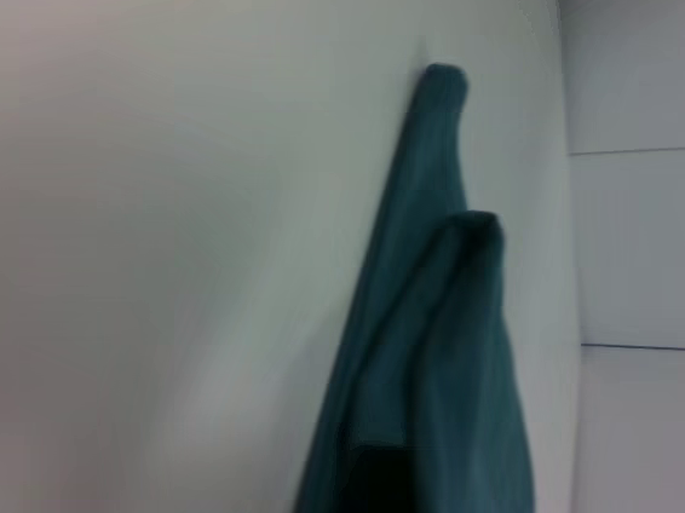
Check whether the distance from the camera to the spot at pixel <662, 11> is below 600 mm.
no
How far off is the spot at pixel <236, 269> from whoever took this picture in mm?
175 mm
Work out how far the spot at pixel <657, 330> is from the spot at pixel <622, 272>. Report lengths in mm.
126 mm
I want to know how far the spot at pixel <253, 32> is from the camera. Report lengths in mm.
185 mm
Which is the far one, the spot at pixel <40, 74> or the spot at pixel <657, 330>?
the spot at pixel <657, 330>
